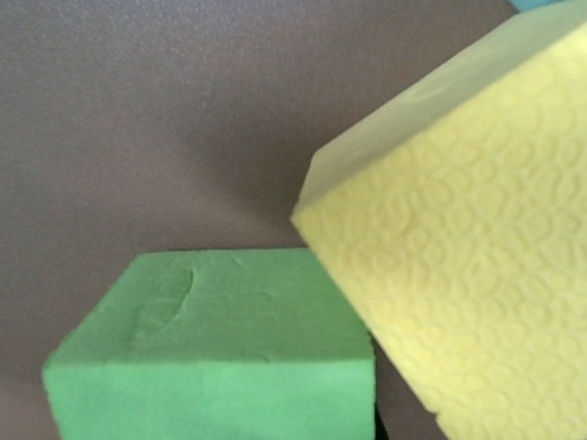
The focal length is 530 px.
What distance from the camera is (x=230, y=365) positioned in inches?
3.65

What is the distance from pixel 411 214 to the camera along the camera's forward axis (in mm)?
80

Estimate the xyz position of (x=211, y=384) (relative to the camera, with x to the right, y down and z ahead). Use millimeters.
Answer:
(-15, 30, 94)

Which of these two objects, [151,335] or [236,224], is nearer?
[151,335]

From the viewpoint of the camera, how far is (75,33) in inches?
5.48

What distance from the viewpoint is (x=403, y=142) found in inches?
3.09

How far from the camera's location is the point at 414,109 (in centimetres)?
9.9

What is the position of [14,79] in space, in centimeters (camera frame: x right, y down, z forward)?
(-7.6, -3.8, 14.4)

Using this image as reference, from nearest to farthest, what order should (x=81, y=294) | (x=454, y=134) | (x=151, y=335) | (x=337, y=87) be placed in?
1. (x=454, y=134)
2. (x=151, y=335)
3. (x=337, y=87)
4. (x=81, y=294)

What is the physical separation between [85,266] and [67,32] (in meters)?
0.066

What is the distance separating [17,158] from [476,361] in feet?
0.435

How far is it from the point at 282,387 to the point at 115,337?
0.119 feet

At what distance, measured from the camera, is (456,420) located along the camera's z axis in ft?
0.287

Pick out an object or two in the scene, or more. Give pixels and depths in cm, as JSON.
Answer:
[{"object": "green block", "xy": [217, 373], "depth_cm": 9.3}]

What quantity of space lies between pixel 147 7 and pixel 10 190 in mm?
66

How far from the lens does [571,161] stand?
7.5 cm

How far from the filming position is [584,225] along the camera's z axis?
0.253 ft

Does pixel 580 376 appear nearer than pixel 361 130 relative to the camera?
Yes
